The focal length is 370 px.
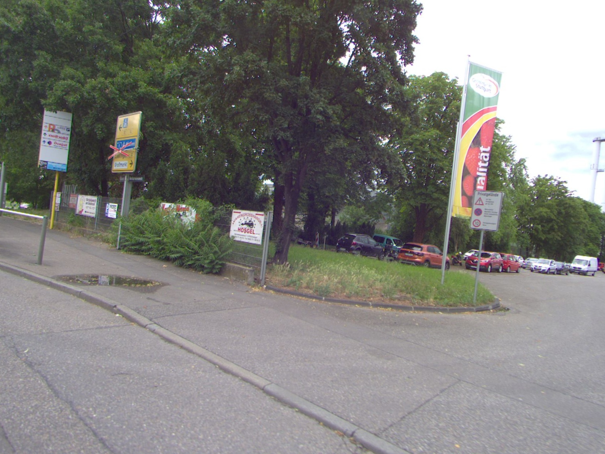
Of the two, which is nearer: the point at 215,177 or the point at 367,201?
the point at 215,177

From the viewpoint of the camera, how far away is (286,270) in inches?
356

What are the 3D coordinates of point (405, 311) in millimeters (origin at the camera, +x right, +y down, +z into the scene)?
(2225, 1756, 7949)

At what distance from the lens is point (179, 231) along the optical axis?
369 inches

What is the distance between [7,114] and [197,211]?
16345mm

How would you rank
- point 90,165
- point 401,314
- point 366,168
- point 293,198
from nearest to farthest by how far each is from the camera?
point 401,314 → point 366,168 → point 293,198 → point 90,165

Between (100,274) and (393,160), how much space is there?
7324 mm

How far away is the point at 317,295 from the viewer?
796cm

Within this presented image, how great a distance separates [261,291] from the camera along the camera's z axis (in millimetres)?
7871

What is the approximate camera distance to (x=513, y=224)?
6747cm

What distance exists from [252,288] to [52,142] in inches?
558

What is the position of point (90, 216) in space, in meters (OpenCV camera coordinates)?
(-8.65, -0.38, 15.68)

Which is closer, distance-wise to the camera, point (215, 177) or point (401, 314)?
point (401, 314)

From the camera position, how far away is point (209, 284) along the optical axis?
7.82 metres

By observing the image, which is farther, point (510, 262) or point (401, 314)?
point (510, 262)

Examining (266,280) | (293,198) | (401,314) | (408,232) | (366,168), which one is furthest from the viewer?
(408,232)

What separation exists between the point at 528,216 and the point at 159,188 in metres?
74.5

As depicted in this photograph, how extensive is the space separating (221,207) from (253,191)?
135 cm

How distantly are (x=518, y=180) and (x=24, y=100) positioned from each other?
5942 centimetres

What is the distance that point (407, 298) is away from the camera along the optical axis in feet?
28.4

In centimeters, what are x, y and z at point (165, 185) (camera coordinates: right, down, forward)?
(-437, -128, 1223)

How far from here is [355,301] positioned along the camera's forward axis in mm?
7846

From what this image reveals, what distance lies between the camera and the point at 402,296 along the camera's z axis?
901 centimetres
